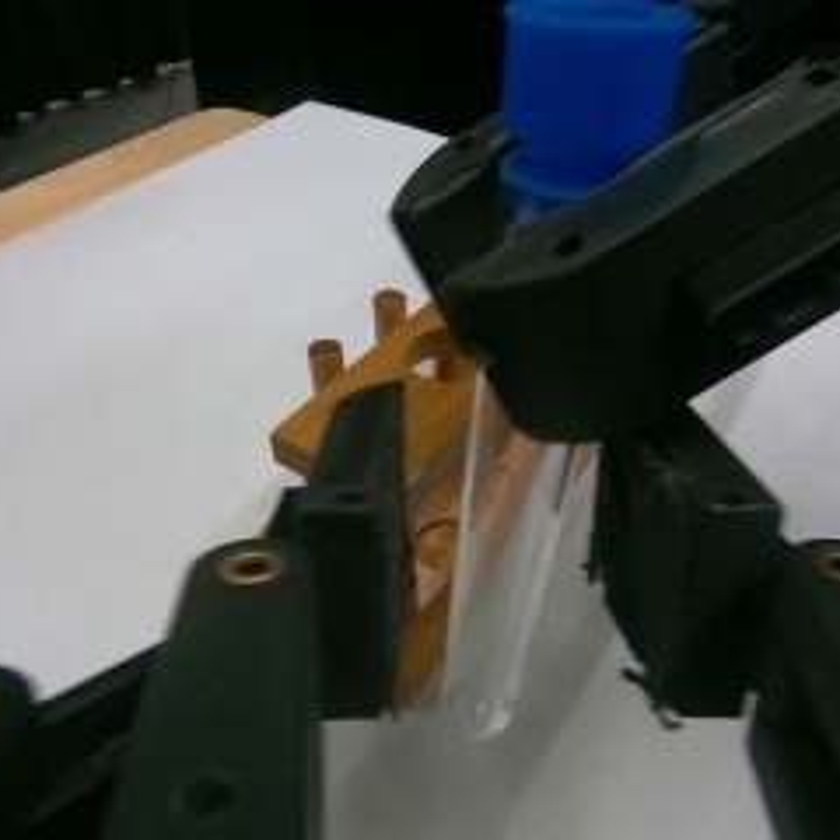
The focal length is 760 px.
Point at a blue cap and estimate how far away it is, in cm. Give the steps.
Position in the image: (596, 50)
Endpoints: (502, 103), (673, 103)
Span in the image = 673 - 502 = 171 px
True span ≈ 1.7 cm
Depth = focal length * true span / span in the image = 760 * 1.7 / 171 = 7.6 cm
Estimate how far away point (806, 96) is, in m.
0.070
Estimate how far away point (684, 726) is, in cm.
20.6
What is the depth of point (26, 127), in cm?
210.0
